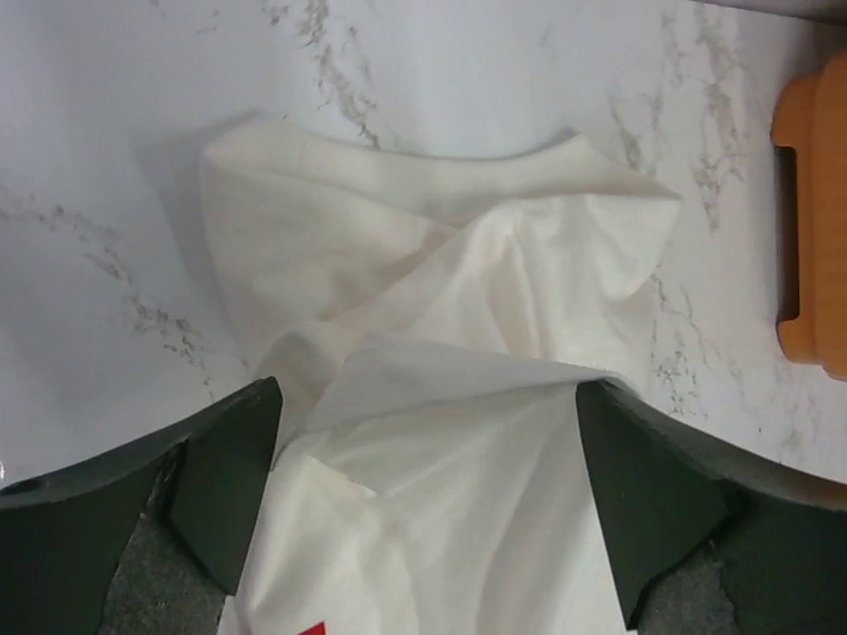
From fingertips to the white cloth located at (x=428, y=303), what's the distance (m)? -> 0.055
